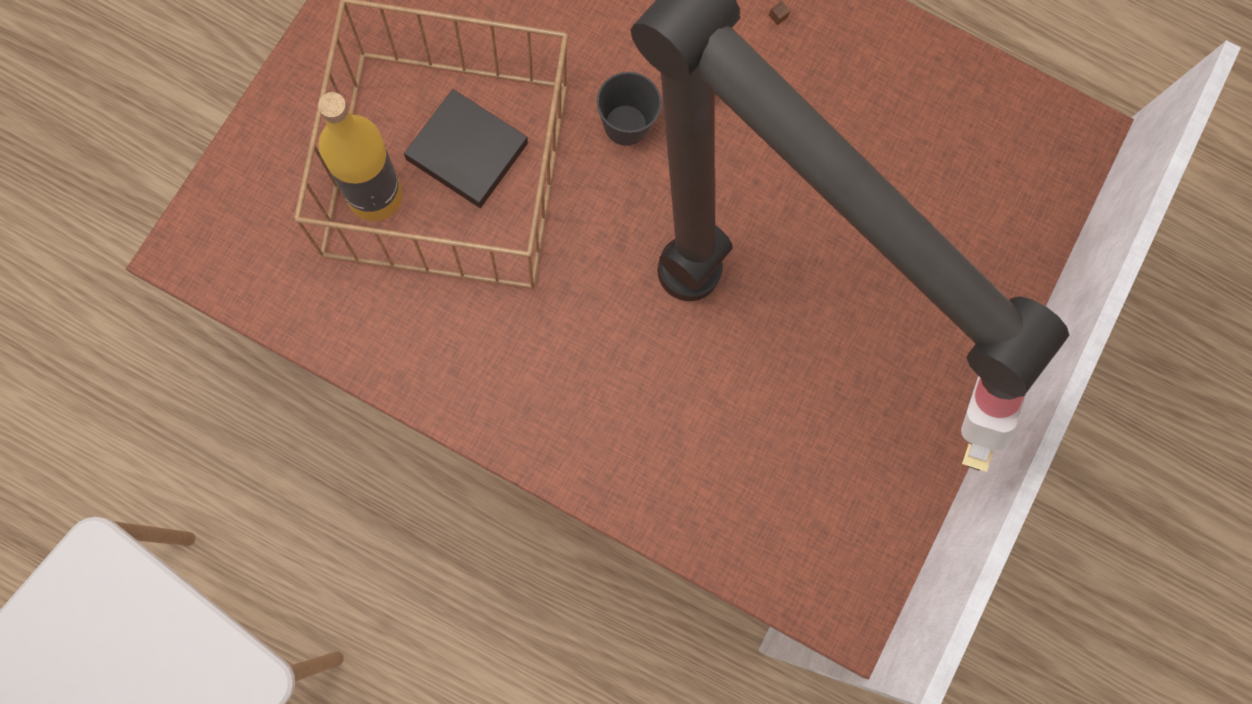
The depth at the cup seen at (628,106) is 1.61 m.
From the camera's viewpoint, the closer of the box seen at (466,148) and pixel (316,504) is the box seen at (466,148).
Pixel (985,294) appears at a camera distance of 1.05 m.
The depth of the bottle seen at (358,161) is 1.36 m.
The nearer to the camera, of pixel (297,0) and pixel (758,444), is pixel (758,444).
Of the two, pixel (676,2) and the cube seen at (779,12), the farther is the cube seen at (779,12).
Weighing pixel (279,494) against pixel (345,6) for camera distance, the nearer is pixel (345,6).
